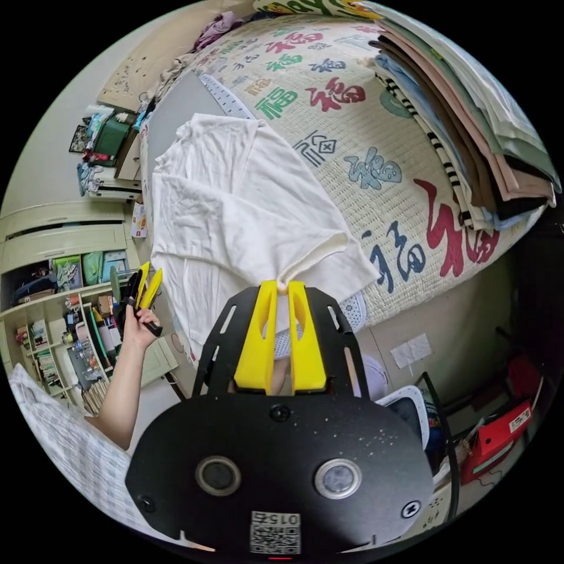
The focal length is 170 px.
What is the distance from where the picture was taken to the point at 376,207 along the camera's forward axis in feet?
0.735

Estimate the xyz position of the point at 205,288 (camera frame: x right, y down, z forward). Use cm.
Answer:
(-18.8, 0.5, 36.8)

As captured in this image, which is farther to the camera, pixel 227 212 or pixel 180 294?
pixel 180 294

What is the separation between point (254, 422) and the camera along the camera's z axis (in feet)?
0.137

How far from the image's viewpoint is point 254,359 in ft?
0.221

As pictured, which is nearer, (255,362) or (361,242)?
(255,362)

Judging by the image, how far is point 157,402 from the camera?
1604 millimetres

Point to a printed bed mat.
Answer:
(352, 117)

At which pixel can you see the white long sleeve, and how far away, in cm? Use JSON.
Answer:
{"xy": [235, 199], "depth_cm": 29.7}

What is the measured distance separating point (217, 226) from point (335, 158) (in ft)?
0.866

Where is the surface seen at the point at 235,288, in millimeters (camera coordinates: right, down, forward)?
(-101, 4, 334)

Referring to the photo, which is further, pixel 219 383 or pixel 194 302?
pixel 194 302

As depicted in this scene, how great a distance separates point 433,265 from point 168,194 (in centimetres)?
67.4

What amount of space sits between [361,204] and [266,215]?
0.164 metres

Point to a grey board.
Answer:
(176, 100)

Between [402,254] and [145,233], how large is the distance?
2.185 metres

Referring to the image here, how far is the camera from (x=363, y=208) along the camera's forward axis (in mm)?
233

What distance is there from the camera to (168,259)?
42.9 cm

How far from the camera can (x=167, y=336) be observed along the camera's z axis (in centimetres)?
161.1

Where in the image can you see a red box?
[499,429]

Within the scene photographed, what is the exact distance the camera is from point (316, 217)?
0.843 feet
